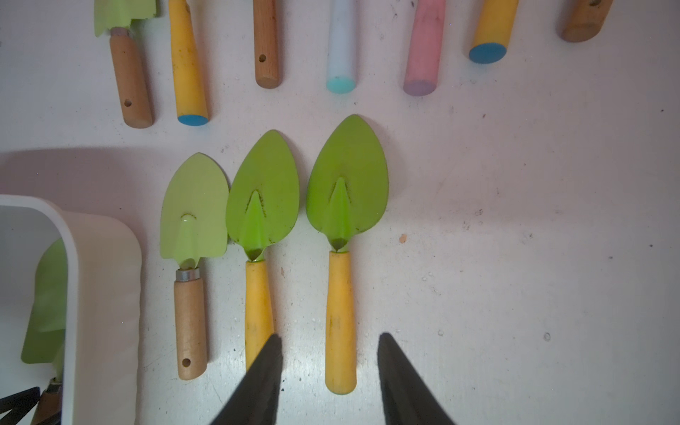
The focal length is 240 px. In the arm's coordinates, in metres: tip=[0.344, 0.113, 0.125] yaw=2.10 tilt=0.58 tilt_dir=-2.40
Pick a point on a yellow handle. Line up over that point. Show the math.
Yellow handle: pixel (341, 328)
Spot straight below the gripper: (345, 295)
Gap right in the picture ≈ -0.002 m
Gap up in the picture ≈ -0.024 m
Picture right, in the arm's axes = (cos(yaw), sin(yaw)) = (cos(2.10), sin(2.10)) = (-0.505, 0.863)
Picture up, in the arm's axes = (-sin(yaw), cos(yaw)) = (-0.863, -0.505)
Move = gap right * picture right + gap up * picture up = -0.002 * (-0.505, 0.863) + (-0.024) * (-0.863, -0.505) = (0.022, 0.010) m
New position = tip + move = (0.344, 0.113) + (0.022, 0.010) = (0.366, 0.123) m
Length of the move = sqrt(0.022^2 + 0.010^2) = 0.024 m
Lined up before the move (within 0.02 m)? 0.024 >= 0.02, so no
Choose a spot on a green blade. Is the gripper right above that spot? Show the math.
Green blade: pixel (348, 188)
Spot straight below the gripper: (345, 295)
Gap right in the picture ≈ 0.002 m
Gap up in the picture ≈ 0.077 m
Picture right, in the arm's axes = (cos(yaw), sin(yaw)) = (cos(2.10), sin(2.10)) = (-0.505, 0.863)
Picture up, in the arm's axes = (-sin(yaw), cos(yaw)) = (-0.863, -0.505)
Move = gap right * picture right + gap up * picture up = 0.002 * (-0.505, 0.863) + 0.077 * (-0.863, -0.505) = (-0.067, -0.037) m
New position = tip + move = (0.344, 0.113) + (-0.067, -0.037) = (0.277, 0.076) m
Length of the move = sqrt((-0.067)^2 + (-0.037)^2) = 0.077 m
Lined up (within 0.02 m)? 0.077 >= 0.02, so no
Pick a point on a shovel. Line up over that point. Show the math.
Shovel: pixel (197, 193)
Spot straight below the gripper: (345, 295)
Gap right in the picture ≈ -0.140 m
Gap up in the picture ≈ 0.077 m
Picture right, in the arm's axes = (cos(yaw), sin(yaw)) = (cos(2.10), sin(2.10)) = (-0.505, 0.863)
Picture up, in the arm's axes = (-sin(yaw), cos(yaw)) = (-0.863, -0.505)
Move = gap right * picture right + gap up * picture up = -0.140 * (-0.505, 0.863) + 0.077 * (-0.863, -0.505) = (0.004, -0.160) m
New position = tip + move = (0.344, 0.113) + (0.004, -0.160) = (0.348, -0.047) m
Length of the move = sqrt(0.004^2 + (-0.160)^2) = 0.160 m
Lined up before the move (within 0.02 m)? 0.160 >= 0.02, so no
